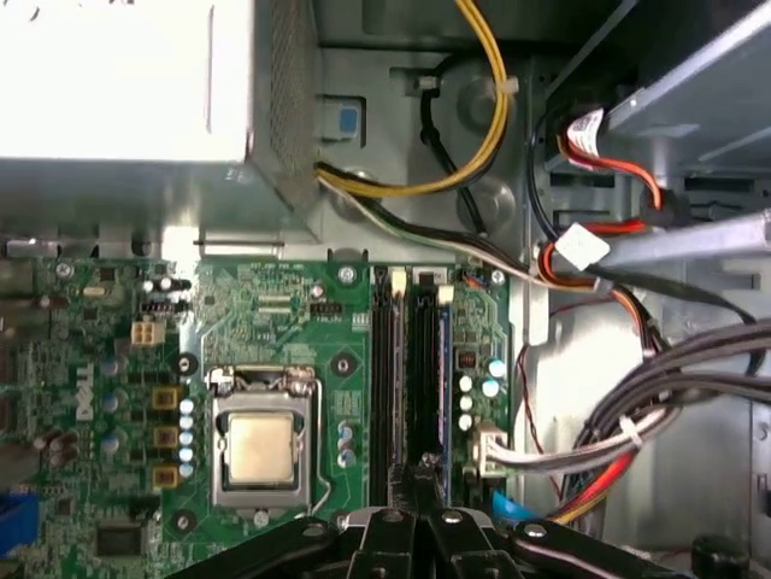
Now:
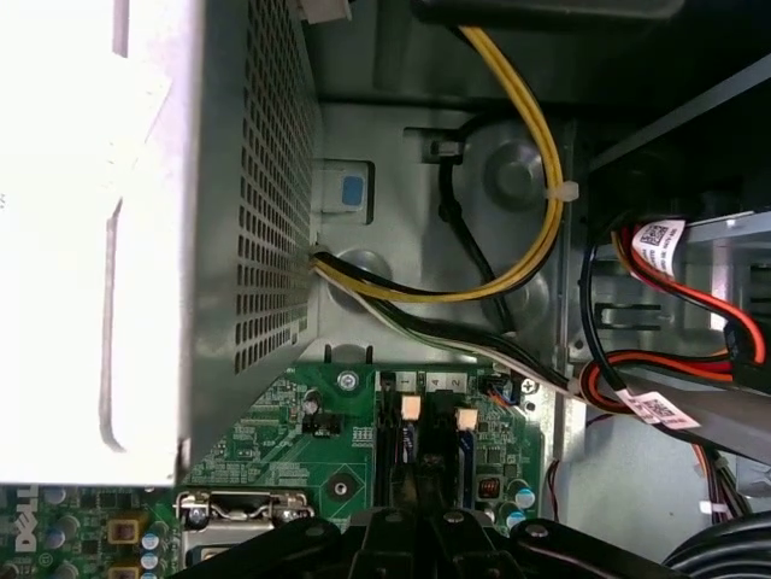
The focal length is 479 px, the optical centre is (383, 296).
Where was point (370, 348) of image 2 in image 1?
[365, 251]
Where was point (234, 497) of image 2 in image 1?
[254, 373]
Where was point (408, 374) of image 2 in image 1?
[398, 268]
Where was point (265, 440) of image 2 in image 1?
[279, 326]
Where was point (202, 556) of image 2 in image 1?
[229, 421]
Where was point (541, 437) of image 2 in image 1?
[511, 324]
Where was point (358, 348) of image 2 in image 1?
[355, 250]
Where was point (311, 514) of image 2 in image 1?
[318, 386]
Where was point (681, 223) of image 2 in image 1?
[601, 111]
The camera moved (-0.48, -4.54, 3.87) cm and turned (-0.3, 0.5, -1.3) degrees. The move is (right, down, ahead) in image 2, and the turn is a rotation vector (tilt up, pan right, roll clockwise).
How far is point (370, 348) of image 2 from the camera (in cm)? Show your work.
In image 1: (365, 251)
Lens distortion: small
Corrected for the turn = (365, 251) rotated by (0.3, -0.5, 1.3) degrees = (362, 248)
Shift in y = 248 - 348 = -100 px
Pixels from centre = 248 - 296 = -48 px
Depth = (focal length * move down - pixels from centre * move ahead) / shift = (479 * (-4.54) - (-48) * 3.87) / (-100) = (-2174.66 - (-185.76)) / (-100) = -1988.9 / (-100) = 19.9 cm
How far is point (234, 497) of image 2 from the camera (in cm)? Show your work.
In image 1: (254, 373)
Lens distortion: small
Corrected for the turn = (254, 373) rotated by (0.3, -0.5, 1.3) degrees = (248, 368)
Shift in y = 368 - 497 = -129 px
Pixels from centre = 368 - 296 = 72 px
Depth = (focal length * move down - pixels from centre * move ahead) / shift = (479 * (-4.54) - 72 * 3.87) / (-129) = (-2174.66 - 278.64) / (-129) = -2453.3 / (-129) = 19.0 cm
